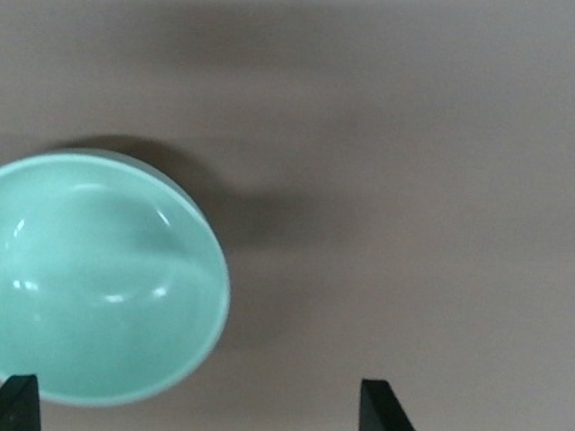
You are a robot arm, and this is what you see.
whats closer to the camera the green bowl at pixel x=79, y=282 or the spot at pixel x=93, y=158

spot at pixel x=93, y=158

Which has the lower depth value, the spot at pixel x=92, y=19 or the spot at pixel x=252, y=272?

spot at pixel x=92, y=19

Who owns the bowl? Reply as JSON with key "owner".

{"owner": "can't tell from the photo"}

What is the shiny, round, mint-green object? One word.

Bowl

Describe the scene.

A glossy mint-green bowl sits at the left on a plain greyish-brown surface, partly cut off by the photo's edge. It casts a soft shadow to its right, and the rest of the surface is empty. Two dark gripper tips show along the bottom edge.

